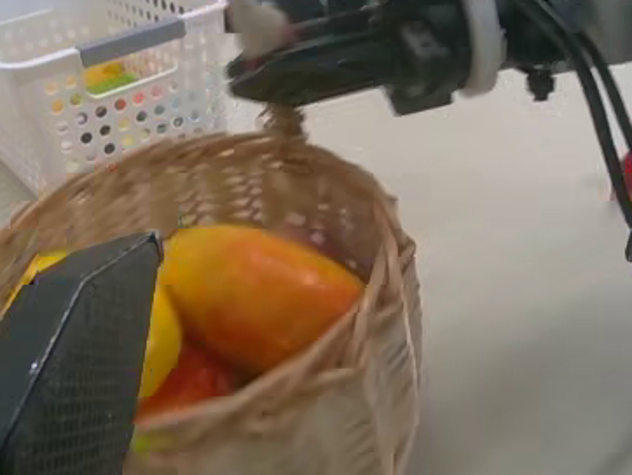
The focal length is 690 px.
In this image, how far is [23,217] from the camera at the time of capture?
0.31m

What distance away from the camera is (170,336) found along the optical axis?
0.29 meters

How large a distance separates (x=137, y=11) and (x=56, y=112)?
24.3cm

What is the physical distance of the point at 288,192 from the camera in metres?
0.34

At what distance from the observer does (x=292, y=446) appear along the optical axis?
8.38 inches

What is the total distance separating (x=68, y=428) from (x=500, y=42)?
0.25 m

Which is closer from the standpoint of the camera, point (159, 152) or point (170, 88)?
point (159, 152)

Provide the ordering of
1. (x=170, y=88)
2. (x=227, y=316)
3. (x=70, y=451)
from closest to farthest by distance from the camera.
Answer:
(x=70, y=451), (x=227, y=316), (x=170, y=88)

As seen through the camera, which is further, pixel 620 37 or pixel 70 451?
pixel 620 37

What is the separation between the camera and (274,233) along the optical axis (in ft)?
1.16

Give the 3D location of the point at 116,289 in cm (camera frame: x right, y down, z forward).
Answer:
(-2.5, 0.6, 8.5)

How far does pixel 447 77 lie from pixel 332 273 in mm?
94

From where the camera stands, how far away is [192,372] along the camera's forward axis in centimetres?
29.1

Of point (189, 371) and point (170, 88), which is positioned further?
point (170, 88)

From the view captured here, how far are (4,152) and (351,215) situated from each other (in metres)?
0.39

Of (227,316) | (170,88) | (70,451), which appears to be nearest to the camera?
(70,451)

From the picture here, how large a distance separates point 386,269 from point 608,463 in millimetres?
165

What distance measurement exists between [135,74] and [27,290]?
478 mm

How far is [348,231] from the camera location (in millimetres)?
317

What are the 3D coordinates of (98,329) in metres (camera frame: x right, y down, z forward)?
(-0.024, 0.010, 0.078)

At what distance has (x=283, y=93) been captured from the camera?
0.30m

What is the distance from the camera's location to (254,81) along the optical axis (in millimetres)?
293

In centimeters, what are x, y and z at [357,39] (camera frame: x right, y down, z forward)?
(1.7, -8.3, 28.4)
